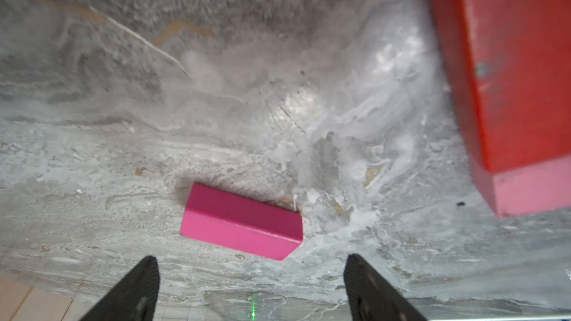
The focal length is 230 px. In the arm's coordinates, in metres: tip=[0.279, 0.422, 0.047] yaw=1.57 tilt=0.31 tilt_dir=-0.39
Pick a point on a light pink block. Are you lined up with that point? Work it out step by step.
Light pink block: pixel (227, 220)
Going straight down, the gripper lands at: (260, 223)
Error right in the picture ≈ -0.015 m
Error up in the picture ≈ 0.004 m
Picture right, in the arm's axes = (cos(yaw), sin(yaw)) = (cos(1.57), sin(1.57)) = (0.001, 1.000)
Picture up, in the arm's axes = (-sin(yaw), cos(yaw)) = (-1.000, 0.001)
Move = error right × picture right + error up × picture up = -0.015 × (0.001, 1.000) + 0.004 × (-1.000, 0.001) = (-0.004, -0.015) m
New position = tip + move = (0.279, 0.422) + (-0.004, -0.015) = (0.275, 0.407) m
Length of the move = √((-0.004)² + (-0.015)²) = 0.016 m
Lined up (within 0.02 m)? 0.016 < 0.02, so yes
